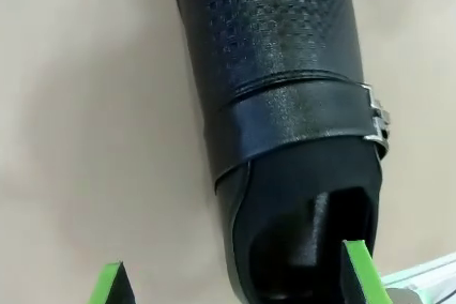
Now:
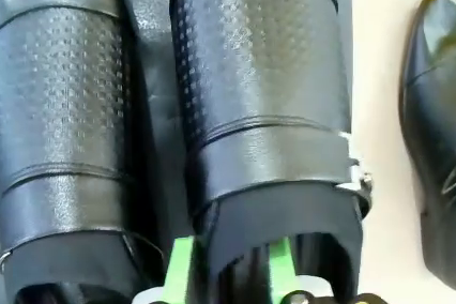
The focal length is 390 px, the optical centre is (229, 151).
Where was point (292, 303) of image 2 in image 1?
on the gripper
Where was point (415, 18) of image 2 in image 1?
out of view
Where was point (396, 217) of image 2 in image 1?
out of view
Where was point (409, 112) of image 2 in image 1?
out of view
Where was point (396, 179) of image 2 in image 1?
out of view
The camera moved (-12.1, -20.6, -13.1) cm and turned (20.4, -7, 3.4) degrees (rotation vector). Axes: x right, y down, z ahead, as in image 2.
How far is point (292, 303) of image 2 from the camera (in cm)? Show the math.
Match in image 1: it moves with the camera, so can't triangulate
Depth by eye ≈ 10.1 cm
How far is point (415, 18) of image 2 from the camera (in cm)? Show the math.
Match in image 1: out of view, so can't triangulate
Depth by eye ≈ 31.4 cm
